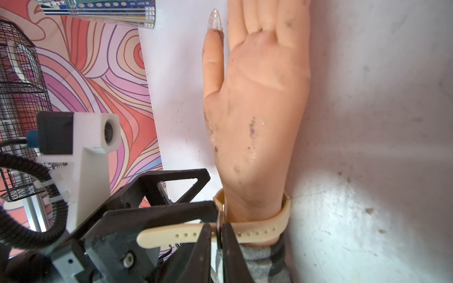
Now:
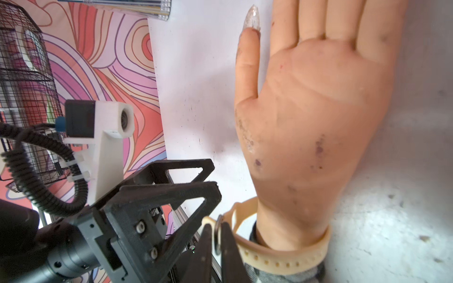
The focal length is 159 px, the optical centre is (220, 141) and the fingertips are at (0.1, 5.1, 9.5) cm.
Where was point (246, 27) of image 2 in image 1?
[210, 28]
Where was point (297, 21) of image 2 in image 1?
[243, 18]
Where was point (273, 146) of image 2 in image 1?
[225, 133]
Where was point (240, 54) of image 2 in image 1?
[204, 53]
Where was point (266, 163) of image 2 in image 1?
[221, 149]
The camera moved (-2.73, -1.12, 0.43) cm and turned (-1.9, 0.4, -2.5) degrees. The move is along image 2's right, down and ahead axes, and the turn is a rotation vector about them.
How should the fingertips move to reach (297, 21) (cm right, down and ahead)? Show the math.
Match in image 1: (243, 18)
Lens distortion: small
Without the rotation = (243, 18) rotated by (1.9, -0.4, 2.5) degrees = (248, 11)
Disparity in x = 248 - 297 = -49 px
Pixels from centre = 248 - 220 = 28 px
Depth = (focal length * move right - pixels from centre * move ahead) / disparity = (159 * (-2.73) - 28 * 0.43) / (-49) = (-434.07 - 12.04) / (-49) = -446.11 / (-49) = 9.1 cm
Right of the camera ~ 4.5 cm
Down from the camera ~ -6.5 cm
Offset = (right, down, depth) - fingertips = (4.5, -6.5, 9.1) - (0.1, 5.1, 9.5) = (4.4, -11.6, -0.4) cm
Would the fingertips close on that exact spot? no
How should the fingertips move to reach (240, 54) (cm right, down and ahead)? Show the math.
Match in image 1: (204, 53)
Lens distortion: small
Without the rotation = (204, 53) rotated by (1.9, -0.4, 2.5) degrees = (207, 45)
Disparity in x = 207 - 240 = -33 px
Pixels from centre = 207 - 220 = -13 px
Depth = (focal length * move right - pixels from centre * move ahead) / disparity = (159 * (-2.73) - (-13) * 0.43) / (-33) = (-434.07 - (-5.59)) / (-33) = -428.48 / (-33) = 13.0 cm
Right of the camera ~ 1.7 cm
Down from the camera ~ -6.7 cm
Offset = (right, down, depth) - fingertips = (1.7, -6.7, 13.0) - (0.1, 5.1, 9.5) = (1.6, -11.8, 3.5) cm
Would the fingertips close on that exact spot? no
